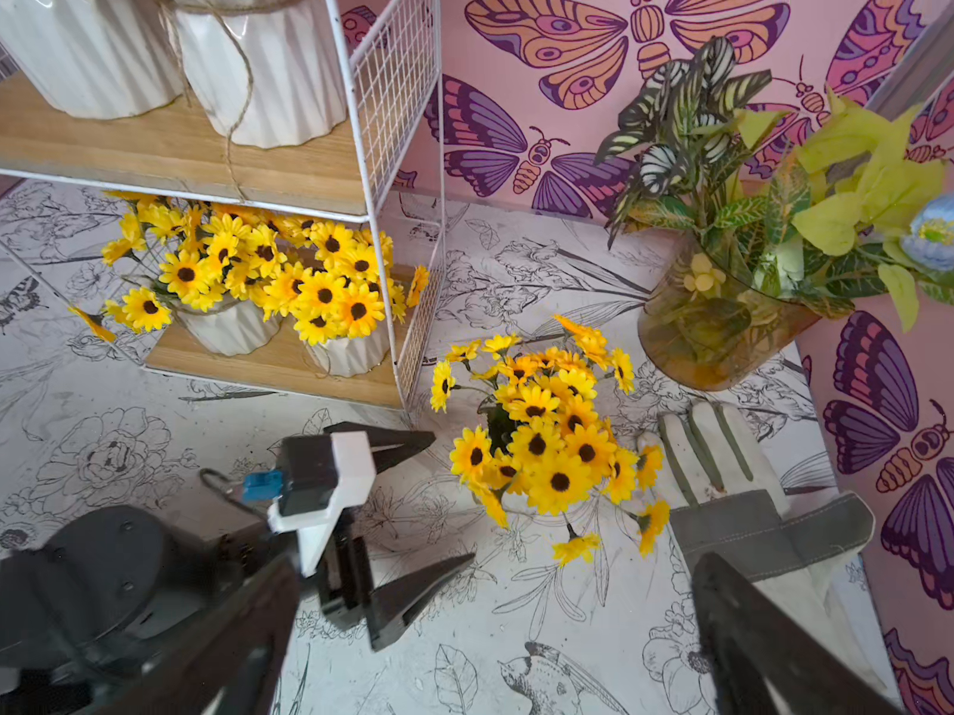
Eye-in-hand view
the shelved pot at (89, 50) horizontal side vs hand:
Left.
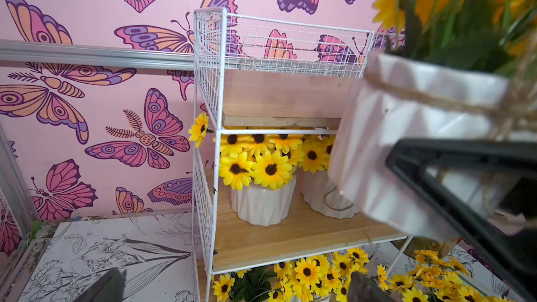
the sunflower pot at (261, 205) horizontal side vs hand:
Right.
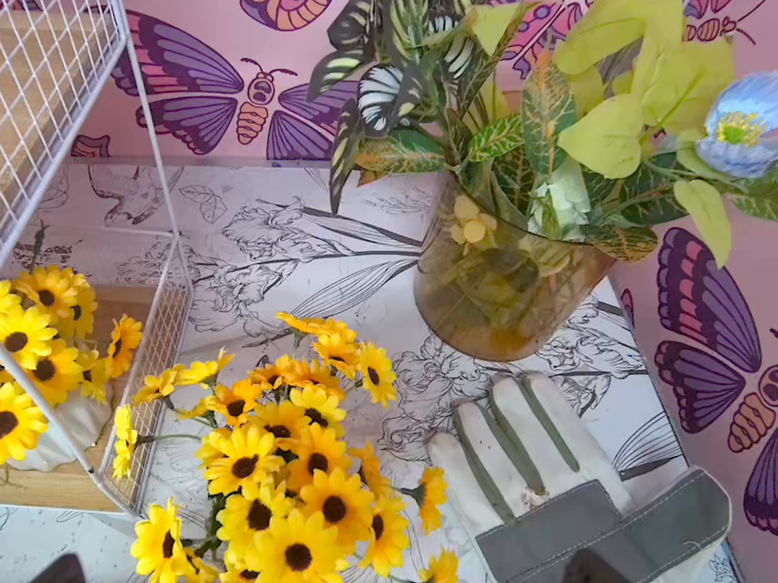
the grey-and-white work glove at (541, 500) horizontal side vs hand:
Right.
